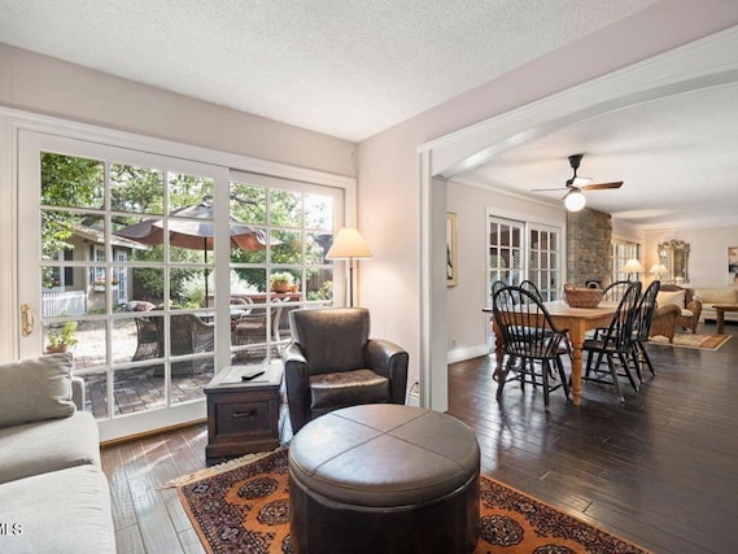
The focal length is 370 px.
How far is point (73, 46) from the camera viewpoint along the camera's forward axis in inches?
88.7

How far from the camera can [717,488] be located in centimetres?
188

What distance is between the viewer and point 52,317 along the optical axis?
243 centimetres

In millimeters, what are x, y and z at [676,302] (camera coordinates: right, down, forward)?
(5126, 431, 5989)

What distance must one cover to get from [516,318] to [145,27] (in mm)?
3377

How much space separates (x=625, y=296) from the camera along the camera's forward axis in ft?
10.3

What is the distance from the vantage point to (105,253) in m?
2.58

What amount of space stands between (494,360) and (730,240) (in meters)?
8.04

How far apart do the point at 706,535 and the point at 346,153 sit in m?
3.59

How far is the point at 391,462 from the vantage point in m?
1.38

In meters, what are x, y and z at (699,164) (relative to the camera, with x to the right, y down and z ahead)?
(3.93, -1.34, 4.26)

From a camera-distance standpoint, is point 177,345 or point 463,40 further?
point 177,345

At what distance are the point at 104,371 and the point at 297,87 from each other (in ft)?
7.83

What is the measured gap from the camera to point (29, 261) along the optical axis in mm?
2327

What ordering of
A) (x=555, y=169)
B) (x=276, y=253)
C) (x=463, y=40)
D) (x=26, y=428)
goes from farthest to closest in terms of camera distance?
(x=555, y=169), (x=276, y=253), (x=463, y=40), (x=26, y=428)

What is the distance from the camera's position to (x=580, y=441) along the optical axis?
2450 mm

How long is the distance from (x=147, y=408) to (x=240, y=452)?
88cm

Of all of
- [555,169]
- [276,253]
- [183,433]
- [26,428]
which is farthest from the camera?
[555,169]

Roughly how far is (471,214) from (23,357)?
4.59 meters

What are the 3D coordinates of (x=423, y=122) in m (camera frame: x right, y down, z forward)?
(0.45, -1.27, 3.04)

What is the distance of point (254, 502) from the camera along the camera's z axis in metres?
1.86

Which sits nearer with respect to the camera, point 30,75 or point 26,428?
point 26,428
